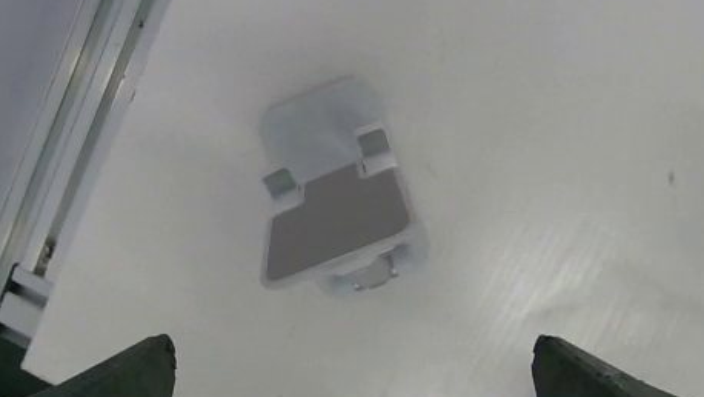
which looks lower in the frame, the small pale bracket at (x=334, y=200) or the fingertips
the fingertips

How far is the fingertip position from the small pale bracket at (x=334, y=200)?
135 millimeters

